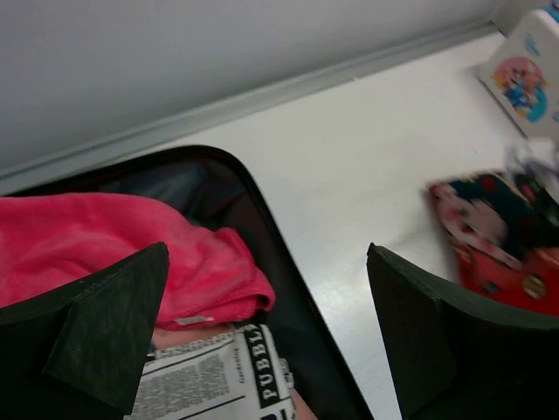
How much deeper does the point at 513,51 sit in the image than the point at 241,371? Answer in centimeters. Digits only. 28.3
